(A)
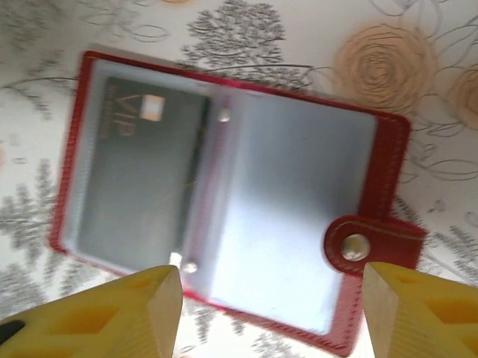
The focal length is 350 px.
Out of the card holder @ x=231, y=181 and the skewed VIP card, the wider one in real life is the card holder.
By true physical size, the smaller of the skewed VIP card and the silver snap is the silver snap.
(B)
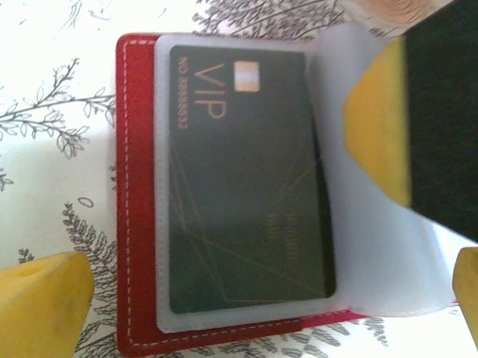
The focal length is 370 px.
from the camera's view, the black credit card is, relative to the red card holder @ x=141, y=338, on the right.
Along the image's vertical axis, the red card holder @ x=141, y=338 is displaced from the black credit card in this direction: down.
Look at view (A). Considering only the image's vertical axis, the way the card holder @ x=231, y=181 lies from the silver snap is up.
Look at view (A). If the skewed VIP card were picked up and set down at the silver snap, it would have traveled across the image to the right.
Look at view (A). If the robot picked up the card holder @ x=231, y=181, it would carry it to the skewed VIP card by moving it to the left in the frame.
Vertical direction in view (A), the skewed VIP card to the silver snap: down.
